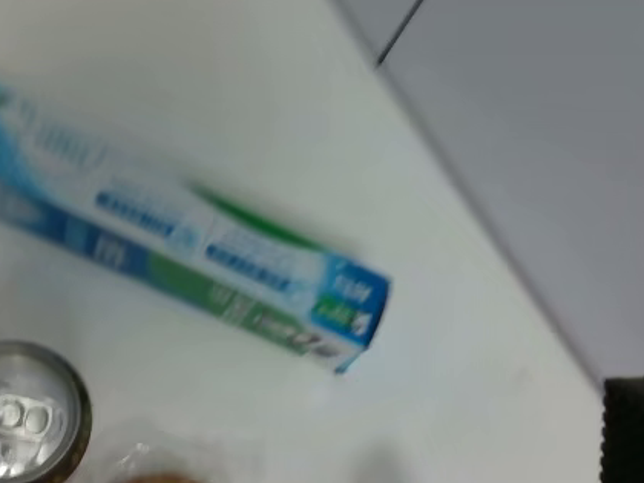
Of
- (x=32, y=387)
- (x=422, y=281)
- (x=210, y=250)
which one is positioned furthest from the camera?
(x=422, y=281)

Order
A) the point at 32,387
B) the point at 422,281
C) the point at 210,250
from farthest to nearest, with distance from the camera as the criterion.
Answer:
the point at 422,281
the point at 210,250
the point at 32,387

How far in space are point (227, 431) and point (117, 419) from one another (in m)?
0.055

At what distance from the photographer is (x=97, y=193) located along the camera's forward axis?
43.7cm

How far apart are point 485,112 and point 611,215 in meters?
0.093

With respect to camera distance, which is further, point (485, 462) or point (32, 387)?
point (485, 462)

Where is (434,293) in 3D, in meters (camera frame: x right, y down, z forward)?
(0.065, 0.030, 0.530)

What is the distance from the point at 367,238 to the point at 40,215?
183mm

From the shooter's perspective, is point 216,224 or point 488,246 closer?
point 216,224

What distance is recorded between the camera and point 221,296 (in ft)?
1.506

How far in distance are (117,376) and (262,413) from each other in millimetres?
76

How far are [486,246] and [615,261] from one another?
0.090 meters

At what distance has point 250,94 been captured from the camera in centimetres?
54.0

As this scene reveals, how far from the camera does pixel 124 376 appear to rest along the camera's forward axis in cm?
45.8

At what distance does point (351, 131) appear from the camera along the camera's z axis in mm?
552

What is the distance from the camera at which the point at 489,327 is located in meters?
0.534

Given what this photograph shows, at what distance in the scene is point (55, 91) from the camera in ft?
1.645

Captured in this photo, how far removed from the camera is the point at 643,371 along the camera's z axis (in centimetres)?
50.5

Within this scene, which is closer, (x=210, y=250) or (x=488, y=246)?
(x=210, y=250)

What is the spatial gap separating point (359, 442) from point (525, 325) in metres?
0.127

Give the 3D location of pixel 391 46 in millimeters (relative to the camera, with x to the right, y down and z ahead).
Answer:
(42, -117, 562)

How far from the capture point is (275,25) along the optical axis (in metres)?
0.562

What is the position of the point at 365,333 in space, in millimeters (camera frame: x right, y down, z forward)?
(21, 45, 451)
